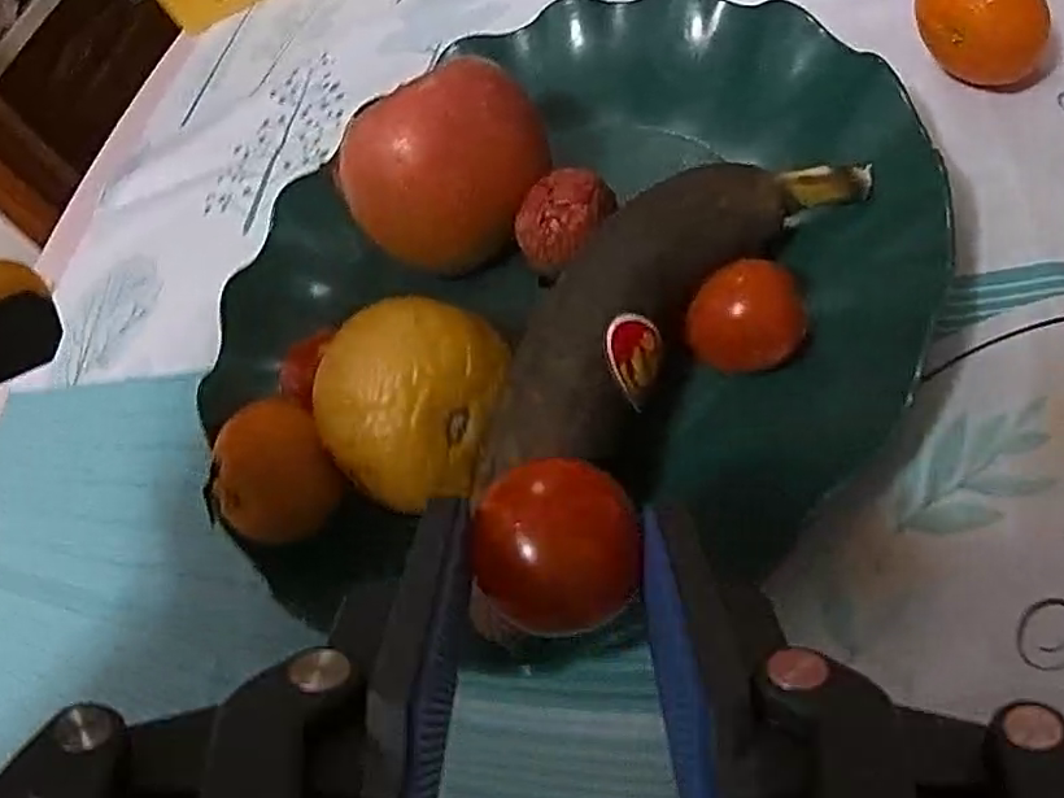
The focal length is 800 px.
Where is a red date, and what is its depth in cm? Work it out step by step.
Pixel: (561, 221)
Opposite edges: (522, 255), (596, 173)
Apparent size = √((596 - 522)² + (255 - 173)²) = 110 px
Physical size ≈ 3.1 cm
Depth = focal length · physical size / apparent size = 800 · 3.1 / 110 = 22.5 cm
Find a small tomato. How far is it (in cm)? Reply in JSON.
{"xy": [553, 545], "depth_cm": 11.2}
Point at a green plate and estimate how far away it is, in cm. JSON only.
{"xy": [919, 249], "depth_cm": 18.2}
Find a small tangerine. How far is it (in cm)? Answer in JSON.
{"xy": [275, 467], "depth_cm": 19.6}
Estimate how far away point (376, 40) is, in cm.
40.8
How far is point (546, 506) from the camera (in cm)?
11.4
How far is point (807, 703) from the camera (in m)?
0.072
